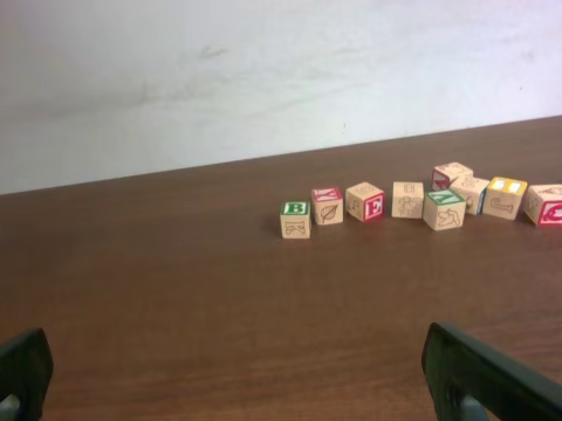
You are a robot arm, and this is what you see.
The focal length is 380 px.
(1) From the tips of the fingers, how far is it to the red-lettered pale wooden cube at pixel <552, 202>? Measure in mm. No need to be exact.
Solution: The distance separating the red-lettered pale wooden cube at pixel <552, 202> from the fingertips is 399 mm.
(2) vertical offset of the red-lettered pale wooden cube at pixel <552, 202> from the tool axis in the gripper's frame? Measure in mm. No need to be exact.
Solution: The up/down offset of the red-lettered pale wooden cube at pixel <552, 202> from the tool axis, in the gripper frame, is 78 mm down.
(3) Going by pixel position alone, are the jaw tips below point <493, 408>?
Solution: No.
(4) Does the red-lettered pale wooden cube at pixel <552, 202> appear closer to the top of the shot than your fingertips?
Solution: Yes.
